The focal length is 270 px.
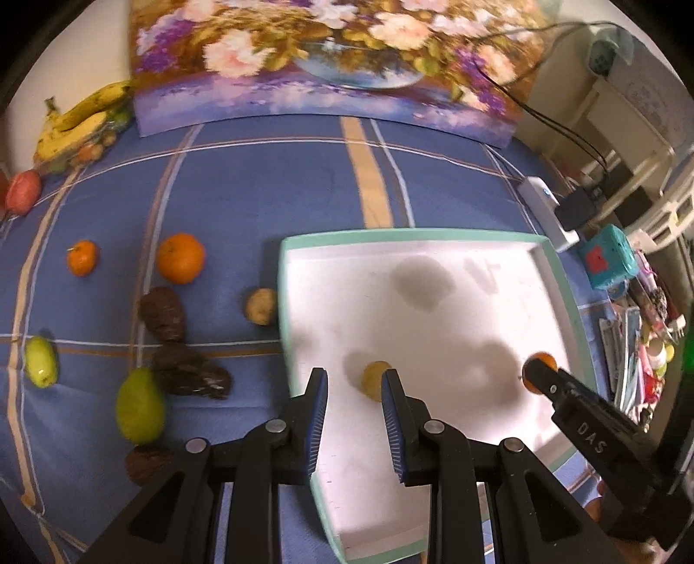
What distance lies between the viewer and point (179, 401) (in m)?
0.149

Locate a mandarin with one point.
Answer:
(81, 257)

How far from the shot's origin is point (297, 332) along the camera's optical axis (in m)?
0.181

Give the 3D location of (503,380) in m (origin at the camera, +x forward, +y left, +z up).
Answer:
(0.198, -0.132, -0.066)

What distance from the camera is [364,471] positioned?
156 millimetres

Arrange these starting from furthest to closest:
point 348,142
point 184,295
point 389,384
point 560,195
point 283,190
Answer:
point 560,195 → point 348,142 → point 283,190 → point 184,295 → point 389,384

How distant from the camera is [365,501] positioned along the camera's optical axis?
147 mm

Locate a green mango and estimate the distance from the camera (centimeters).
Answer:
(139,406), 11.7 centimeters

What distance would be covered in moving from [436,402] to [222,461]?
159 mm

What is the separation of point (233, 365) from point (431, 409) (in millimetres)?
145

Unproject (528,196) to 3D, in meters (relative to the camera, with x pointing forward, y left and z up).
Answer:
(0.305, -0.261, 0.159)

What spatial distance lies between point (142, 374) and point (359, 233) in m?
0.182

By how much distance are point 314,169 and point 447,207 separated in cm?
14.3

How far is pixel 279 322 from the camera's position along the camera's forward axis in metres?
0.183

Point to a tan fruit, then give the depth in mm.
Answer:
(260, 305), 168 mm

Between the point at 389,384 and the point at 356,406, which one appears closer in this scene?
the point at 389,384

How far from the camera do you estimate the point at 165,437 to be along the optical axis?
0.136 meters

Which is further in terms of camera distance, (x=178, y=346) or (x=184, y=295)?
(x=184, y=295)

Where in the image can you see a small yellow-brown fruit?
(375, 380)

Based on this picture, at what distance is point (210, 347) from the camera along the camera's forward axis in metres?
0.168

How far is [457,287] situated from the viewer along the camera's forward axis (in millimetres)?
222
